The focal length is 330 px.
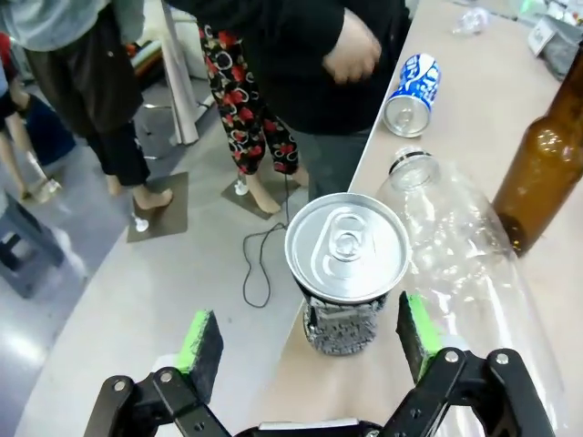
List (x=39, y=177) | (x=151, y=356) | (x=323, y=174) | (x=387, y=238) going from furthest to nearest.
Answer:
1. (x=39, y=177)
2. (x=151, y=356)
3. (x=323, y=174)
4. (x=387, y=238)

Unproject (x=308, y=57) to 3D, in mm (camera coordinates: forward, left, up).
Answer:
(469, -23, 259)

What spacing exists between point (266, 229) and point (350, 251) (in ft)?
4.009

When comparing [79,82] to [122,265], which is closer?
[79,82]

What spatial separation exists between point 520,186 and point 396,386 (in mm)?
162

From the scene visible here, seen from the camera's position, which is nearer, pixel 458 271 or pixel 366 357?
pixel 366 357

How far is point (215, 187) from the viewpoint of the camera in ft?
4.995

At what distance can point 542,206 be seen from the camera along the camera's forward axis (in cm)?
18.6

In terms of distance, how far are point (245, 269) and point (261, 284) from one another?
0.304 feet

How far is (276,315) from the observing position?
111.7 centimetres

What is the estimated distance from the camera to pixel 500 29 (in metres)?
0.595

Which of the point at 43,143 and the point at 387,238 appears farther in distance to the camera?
the point at 43,143

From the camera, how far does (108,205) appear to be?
152.4cm

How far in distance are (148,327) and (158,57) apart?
1.414m

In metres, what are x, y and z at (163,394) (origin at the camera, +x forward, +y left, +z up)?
(0.088, 0.040, -0.053)

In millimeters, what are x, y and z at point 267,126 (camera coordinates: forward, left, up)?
(1185, 97, 364)

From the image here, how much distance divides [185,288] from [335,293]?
1.183 m

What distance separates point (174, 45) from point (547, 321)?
1.870 metres

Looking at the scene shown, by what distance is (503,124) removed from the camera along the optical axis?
0.351 meters

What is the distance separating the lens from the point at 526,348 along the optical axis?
0.191 metres

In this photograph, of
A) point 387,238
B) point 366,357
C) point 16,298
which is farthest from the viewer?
point 16,298

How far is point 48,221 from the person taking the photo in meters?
1.493

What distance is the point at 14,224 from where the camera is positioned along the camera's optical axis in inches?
41.35
